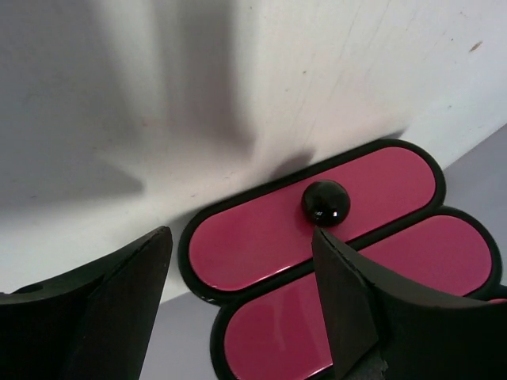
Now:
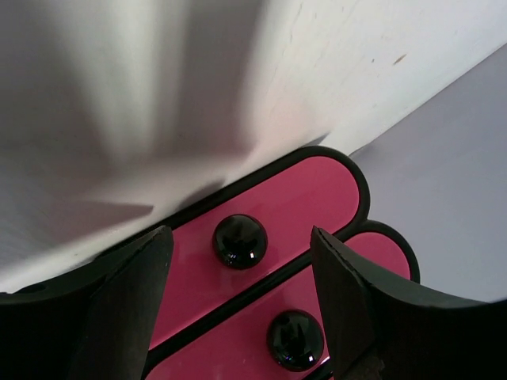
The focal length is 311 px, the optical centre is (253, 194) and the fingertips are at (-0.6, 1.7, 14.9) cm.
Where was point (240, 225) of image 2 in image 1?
[326, 189]
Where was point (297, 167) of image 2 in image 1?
[376, 154]
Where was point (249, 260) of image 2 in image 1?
[333, 218]
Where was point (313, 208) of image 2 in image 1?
[391, 190]
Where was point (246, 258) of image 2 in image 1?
[330, 216]
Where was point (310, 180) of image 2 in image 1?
[387, 166]
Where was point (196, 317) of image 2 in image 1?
[285, 265]
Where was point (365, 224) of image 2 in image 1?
[441, 208]
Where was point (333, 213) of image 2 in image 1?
[410, 195]
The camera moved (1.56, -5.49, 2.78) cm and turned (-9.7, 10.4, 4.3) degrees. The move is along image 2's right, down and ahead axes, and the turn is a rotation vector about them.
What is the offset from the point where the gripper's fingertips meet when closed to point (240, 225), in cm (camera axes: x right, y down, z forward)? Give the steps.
In image 1: (326, 189)
Lens distortion: small
Corrected for the turn = (326, 189) rotated by (9.7, -10.4, -4.3) degrees = (266, 133)
Disparity in y = 133 - 225 = -92 px
Pixels from centre = 133 - 194 = -61 px
Depth = (focal length × move down - pixels from centre × move ahead) / disparity = (311 × (-5.49) - (-61) × 2.78) / (-92) = (-1707.39 - (-169.58)) / (-92) = -1537.81 / (-92) = 16.7 cm
Right of the camera = (x - centre x) × depth / focal length = (240 - 253) × 16.7 / 311 = -0.7 cm
Down from the camera = (y - centre y) × depth / focal length = (225 - 194) × 16.7 / 311 = 1.7 cm
From the fingertips = (right, down, depth) - fingertips = (-0.7, 1.7, 16.7) - (-0.6, 1.7, 14.9) = (-0.1, 0.0, 1.8) cm
Between the fingers? maybe
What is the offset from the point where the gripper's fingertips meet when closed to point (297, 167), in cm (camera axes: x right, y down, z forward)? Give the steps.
In image 1: (376, 154)
Lens distortion: small
Corrected for the turn = (376, 154) rotated by (9.7, -10.4, -4.3) degrees = (313, 95)
Disparity in y = 95 - 167 = -72 px
Pixels from centre = 95 - 194 = -99 px
Depth = (focal length × move down - pixels from centre × move ahead) / disparity = (311 × (-5.49) - (-99) × 2.78) / (-72) = (-1707.39 - (-275.22)) / (-72) = -1432.17 / (-72) = 19.9 cm
Right of the camera = (x - centre x) × depth / focal length = (297 - 253) × 19.9 / 311 = 2.8 cm
Down from the camera = (y - centre y) × depth / focal length = (167 - 194) × 19.9 / 311 = -1.7 cm
From the fingertips = (right, down, depth) - fingertips = (2.8, -1.7, 19.9) - (-0.6, 1.7, 14.9) = (3.4, -3.4, 5.0) cm
Between the fingers? no
